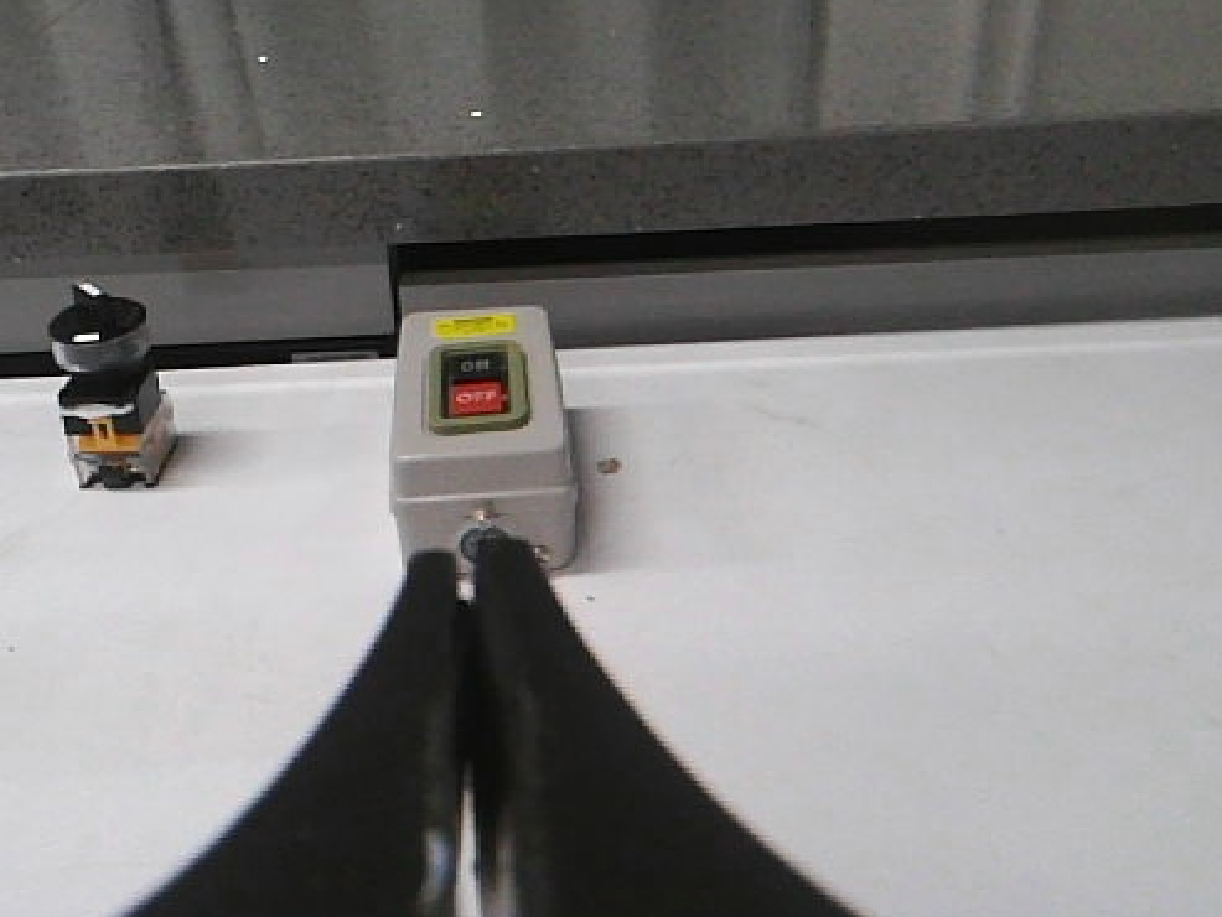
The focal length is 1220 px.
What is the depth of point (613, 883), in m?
0.06
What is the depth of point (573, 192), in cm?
49.1
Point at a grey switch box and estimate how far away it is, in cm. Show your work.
Pixel: (479, 452)
Endpoints: (392, 437), (566, 437)
Size in pixels = 566 - 392 = 174 px
Physical size: about 5.5 cm
Depth = focal length * physical size / size in pixels = 1220 * 5.5 / 174 = 38.6 cm
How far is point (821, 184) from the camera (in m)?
0.49
